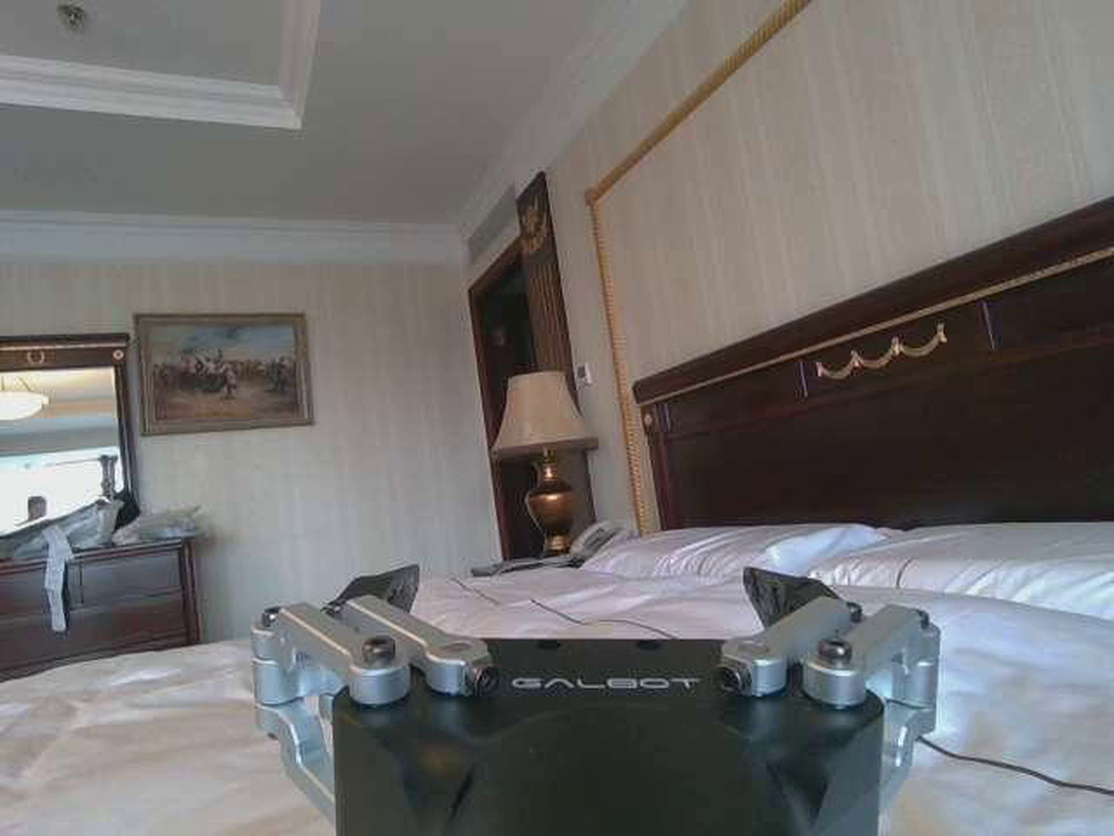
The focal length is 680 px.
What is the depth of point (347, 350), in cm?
380.5
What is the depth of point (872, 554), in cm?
111.5
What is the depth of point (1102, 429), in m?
1.131
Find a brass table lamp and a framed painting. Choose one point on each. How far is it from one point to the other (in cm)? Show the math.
Brass table lamp: pixel (543, 425), depth ≈ 264.9 cm
Framed painting: pixel (214, 370), depth ≈ 350.2 cm
Offset across the image ≈ 172.6 cm
Depth offset = 350.2 − 264.9 = 85.3 cm
Distance = √(offset across the image² + depth offset²) = √(172.6² + 85.3²) = 192.5 cm
